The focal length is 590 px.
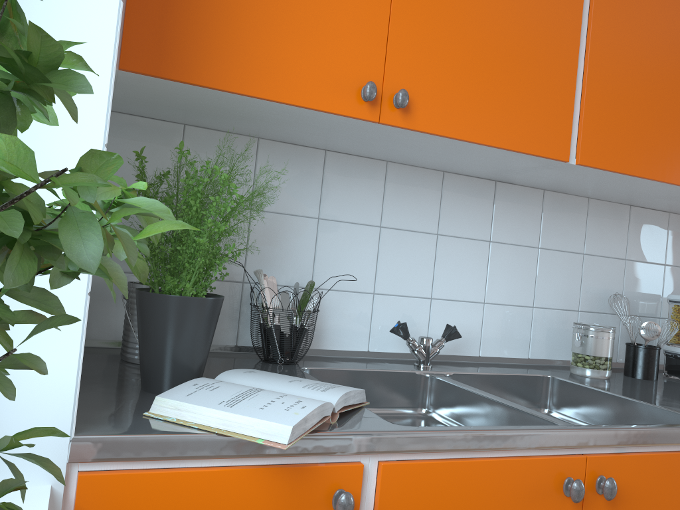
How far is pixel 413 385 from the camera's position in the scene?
1.48 m

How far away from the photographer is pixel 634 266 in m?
2.00

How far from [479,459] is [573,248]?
1.14m

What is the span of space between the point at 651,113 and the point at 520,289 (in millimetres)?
611

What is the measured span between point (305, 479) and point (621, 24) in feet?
4.42

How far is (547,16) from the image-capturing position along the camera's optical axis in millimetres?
1391

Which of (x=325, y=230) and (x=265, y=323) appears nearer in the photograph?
(x=265, y=323)

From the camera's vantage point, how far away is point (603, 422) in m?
1.46

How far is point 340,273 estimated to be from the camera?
1.59m

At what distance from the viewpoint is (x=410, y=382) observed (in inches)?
58.2

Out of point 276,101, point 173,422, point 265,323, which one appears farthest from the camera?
point 265,323

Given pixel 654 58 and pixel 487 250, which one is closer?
pixel 654 58

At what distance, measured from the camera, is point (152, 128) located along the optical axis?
1.40 m

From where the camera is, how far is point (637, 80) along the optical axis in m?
1.50

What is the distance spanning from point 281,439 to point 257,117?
76 centimetres

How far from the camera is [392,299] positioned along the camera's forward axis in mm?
1654

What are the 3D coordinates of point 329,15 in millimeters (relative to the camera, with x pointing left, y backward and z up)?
(-15, -1184, 468)

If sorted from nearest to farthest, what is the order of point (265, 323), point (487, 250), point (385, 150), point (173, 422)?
point (173, 422)
point (265, 323)
point (385, 150)
point (487, 250)

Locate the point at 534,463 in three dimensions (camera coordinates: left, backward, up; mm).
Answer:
(-359, -998, -364)

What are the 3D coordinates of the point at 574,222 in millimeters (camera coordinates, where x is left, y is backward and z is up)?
(-812, -1898, 85)

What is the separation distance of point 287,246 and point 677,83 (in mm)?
1114

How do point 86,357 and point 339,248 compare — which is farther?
point 339,248

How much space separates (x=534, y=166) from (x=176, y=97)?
904mm
